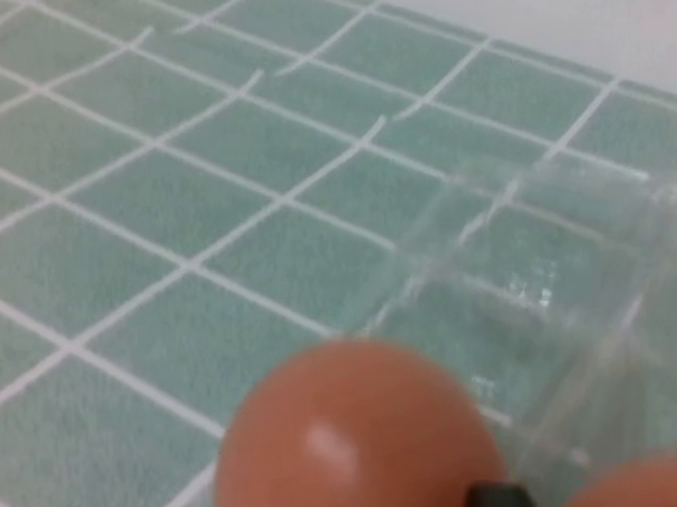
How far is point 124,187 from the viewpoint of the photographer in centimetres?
26.3

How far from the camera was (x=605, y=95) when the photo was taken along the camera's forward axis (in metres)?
0.322

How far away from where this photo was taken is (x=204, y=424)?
0.196 metres

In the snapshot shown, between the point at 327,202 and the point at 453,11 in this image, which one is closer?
the point at 327,202

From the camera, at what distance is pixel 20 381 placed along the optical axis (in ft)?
0.664

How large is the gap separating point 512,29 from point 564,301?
0.470 feet

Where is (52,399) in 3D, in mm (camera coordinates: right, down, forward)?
(-59, 30, 199)

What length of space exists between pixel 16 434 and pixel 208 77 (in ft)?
0.516

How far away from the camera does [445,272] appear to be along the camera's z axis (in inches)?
9.50

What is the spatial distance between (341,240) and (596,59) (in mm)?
136

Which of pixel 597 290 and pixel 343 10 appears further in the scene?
pixel 343 10

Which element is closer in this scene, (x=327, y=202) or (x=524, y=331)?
(x=524, y=331)

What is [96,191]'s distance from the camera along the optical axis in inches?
10.26

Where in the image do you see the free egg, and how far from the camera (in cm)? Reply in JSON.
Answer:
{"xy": [357, 485], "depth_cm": 11.8}

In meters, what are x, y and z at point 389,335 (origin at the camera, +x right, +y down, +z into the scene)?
(0.012, 0.019, 0.221)

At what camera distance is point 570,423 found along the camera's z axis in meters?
0.203

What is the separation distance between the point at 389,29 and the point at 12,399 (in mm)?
207

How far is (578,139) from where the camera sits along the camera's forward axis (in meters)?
0.297
